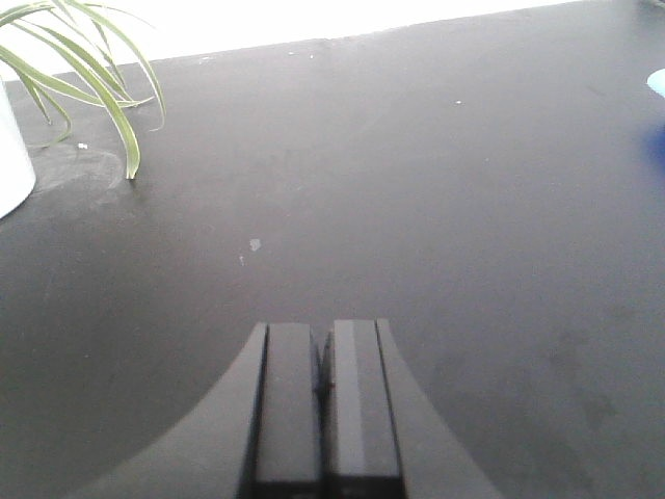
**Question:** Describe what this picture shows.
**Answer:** A gripper points out over a dark, slightly marked surface, with part of a striped-leaf plant and a white container at the left and a partly visible blue and pale object at the right edge.

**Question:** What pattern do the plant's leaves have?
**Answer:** Lengthwise green and pale stripes

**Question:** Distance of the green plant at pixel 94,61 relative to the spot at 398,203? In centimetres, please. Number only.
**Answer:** 33.6

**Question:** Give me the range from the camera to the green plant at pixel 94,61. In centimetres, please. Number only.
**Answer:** 50.6

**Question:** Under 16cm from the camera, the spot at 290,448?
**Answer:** Yes.

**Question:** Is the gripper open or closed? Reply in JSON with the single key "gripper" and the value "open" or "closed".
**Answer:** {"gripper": "closed"}

